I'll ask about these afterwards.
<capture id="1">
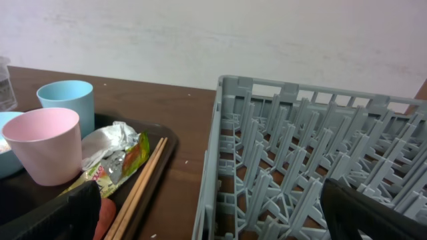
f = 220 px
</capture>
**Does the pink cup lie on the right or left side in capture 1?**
left

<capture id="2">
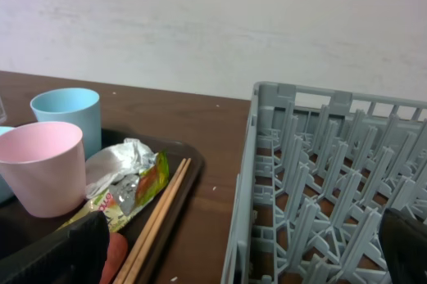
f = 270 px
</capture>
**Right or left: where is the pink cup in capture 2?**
left

